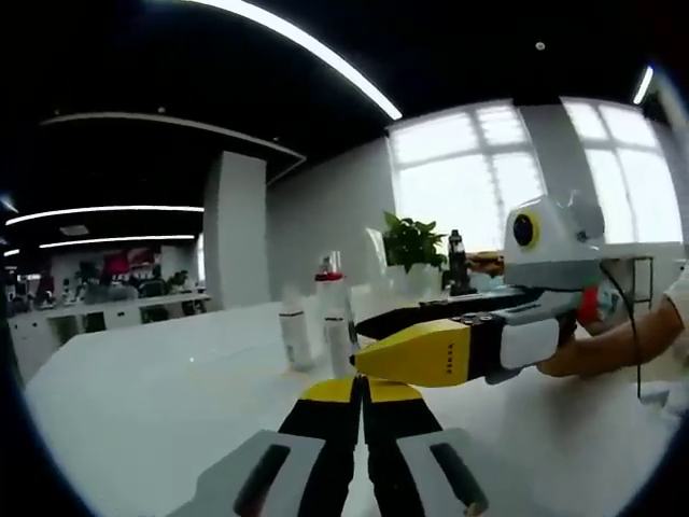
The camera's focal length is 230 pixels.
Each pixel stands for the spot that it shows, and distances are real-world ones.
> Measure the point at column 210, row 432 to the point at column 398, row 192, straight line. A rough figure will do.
264 cm
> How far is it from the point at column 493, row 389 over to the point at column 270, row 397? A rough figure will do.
24 cm
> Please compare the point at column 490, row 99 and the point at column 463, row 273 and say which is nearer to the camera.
The point at column 463, row 273
